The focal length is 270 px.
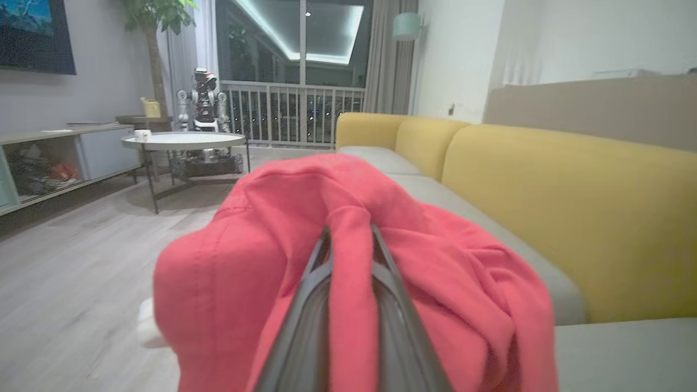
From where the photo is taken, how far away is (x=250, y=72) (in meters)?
3.142

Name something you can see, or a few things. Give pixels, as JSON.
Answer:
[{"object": "red garment", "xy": [245, 283]}]

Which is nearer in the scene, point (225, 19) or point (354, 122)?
point (354, 122)

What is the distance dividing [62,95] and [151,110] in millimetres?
577

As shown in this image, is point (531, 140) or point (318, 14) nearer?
point (531, 140)

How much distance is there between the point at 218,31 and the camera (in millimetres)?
2978

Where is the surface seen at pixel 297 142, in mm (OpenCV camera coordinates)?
(-641, -592, 3427)

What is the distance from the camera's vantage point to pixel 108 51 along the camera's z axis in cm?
201.5

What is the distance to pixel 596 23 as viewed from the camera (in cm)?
114.2

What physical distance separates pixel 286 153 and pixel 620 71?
2.921 m

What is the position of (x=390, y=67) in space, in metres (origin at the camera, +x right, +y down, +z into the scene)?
(0.487, -1.386, 3.030)

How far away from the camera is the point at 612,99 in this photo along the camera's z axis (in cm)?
84.3

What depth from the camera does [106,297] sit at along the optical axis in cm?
94.2

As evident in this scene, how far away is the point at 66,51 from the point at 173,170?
1.015m

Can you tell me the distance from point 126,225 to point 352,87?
2609 millimetres

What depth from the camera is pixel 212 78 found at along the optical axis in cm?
226.1

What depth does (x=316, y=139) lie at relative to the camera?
3427 millimetres
